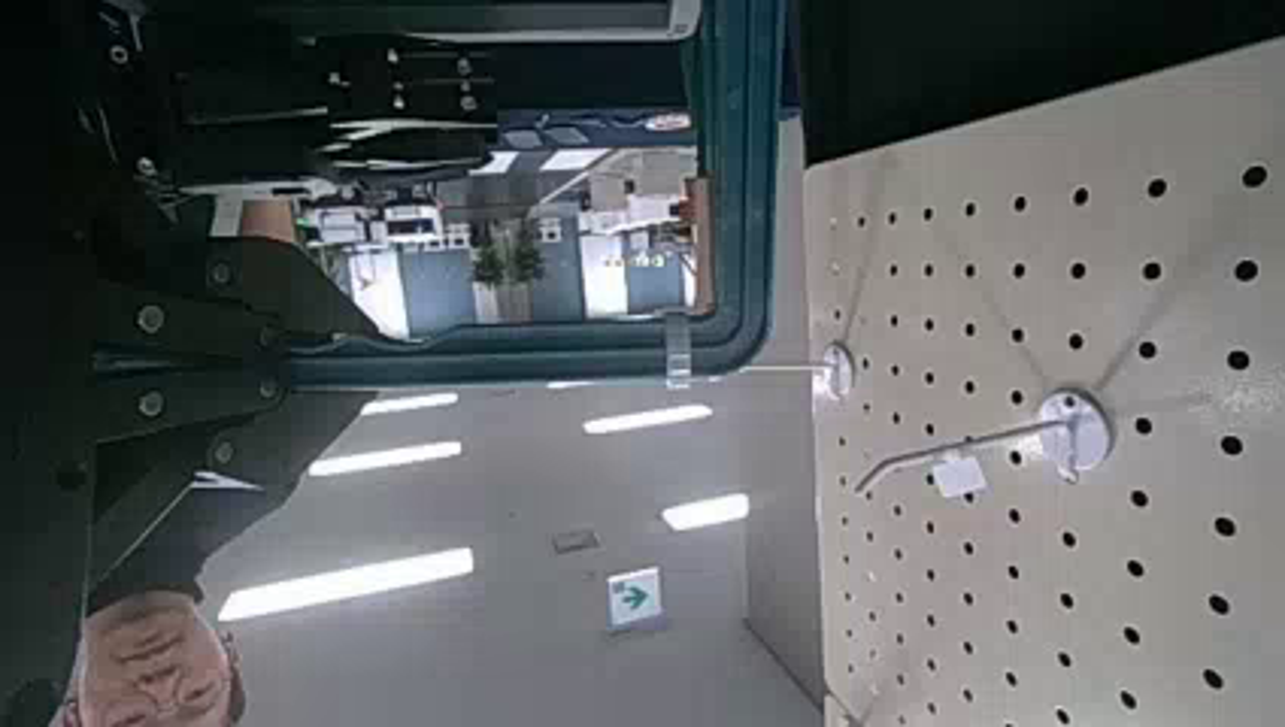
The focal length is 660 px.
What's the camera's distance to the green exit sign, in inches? around 121.2 inches
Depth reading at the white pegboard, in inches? around 9.5 inches
